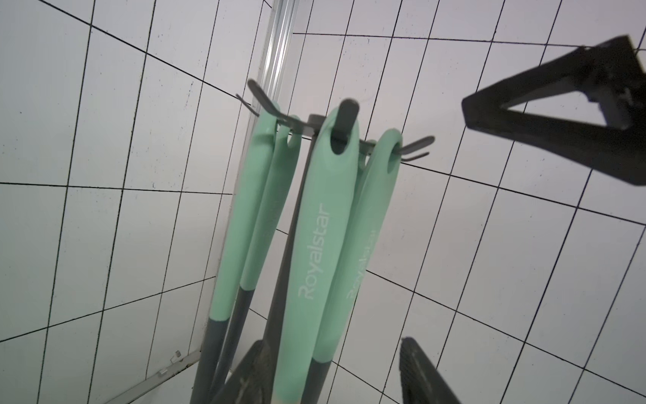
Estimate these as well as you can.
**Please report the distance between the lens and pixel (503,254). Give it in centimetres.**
approximately 32.3cm

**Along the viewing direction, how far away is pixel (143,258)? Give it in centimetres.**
approximately 39.7cm

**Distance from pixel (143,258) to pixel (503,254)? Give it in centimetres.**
approximately 51.3cm

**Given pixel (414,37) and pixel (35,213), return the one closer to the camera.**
pixel (35,213)

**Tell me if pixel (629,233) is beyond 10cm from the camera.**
yep

